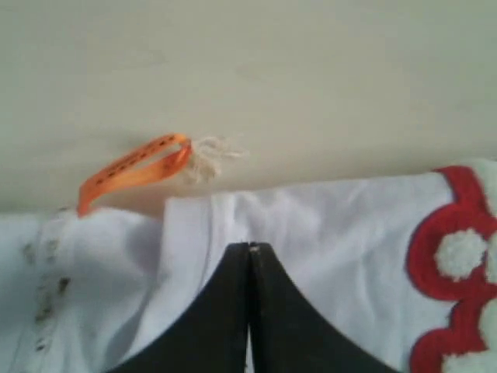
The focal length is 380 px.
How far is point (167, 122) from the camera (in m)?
0.184
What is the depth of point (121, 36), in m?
0.191
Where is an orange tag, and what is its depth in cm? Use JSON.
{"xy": [118, 176], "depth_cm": 17.4}
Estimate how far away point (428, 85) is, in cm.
21.2
